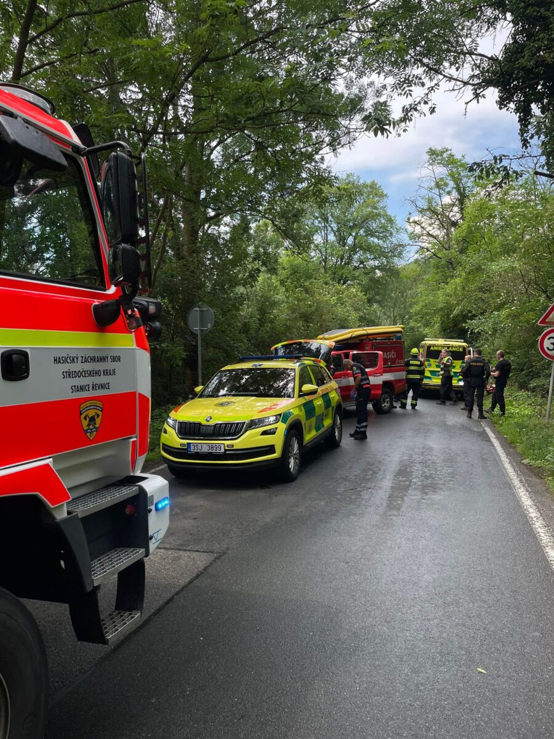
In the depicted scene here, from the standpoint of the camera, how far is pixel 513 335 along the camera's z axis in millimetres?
20141

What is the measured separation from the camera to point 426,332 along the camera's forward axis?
40.9m

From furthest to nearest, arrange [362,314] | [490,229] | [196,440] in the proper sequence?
1. [362,314]
2. [490,229]
3. [196,440]

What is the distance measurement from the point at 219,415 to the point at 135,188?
5178 mm

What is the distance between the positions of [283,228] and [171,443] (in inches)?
485

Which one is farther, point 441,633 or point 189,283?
point 189,283

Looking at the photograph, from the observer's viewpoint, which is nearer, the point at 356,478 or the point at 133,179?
the point at 133,179

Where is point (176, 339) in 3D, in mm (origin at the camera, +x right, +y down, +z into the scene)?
(-2908, -863, 16000)

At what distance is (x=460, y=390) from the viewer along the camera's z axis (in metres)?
20.9

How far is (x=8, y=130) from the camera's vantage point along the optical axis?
204cm

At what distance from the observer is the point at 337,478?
8.04m

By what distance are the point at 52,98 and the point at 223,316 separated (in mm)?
9998

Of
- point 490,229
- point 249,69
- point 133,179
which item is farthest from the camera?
point 490,229

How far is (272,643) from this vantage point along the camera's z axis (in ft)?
11.3

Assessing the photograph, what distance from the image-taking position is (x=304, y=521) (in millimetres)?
5918

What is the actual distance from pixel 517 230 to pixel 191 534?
1684cm

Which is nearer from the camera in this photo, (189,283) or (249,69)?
(249,69)

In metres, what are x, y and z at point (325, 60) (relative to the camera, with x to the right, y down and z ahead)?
(0.70, -4.45, 7.97)

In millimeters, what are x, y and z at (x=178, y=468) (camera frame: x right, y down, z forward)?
(-1371, 1379, 7684)

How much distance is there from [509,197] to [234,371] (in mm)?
19780

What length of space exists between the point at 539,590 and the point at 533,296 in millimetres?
16862

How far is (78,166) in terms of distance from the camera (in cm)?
284

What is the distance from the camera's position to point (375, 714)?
2.73 meters
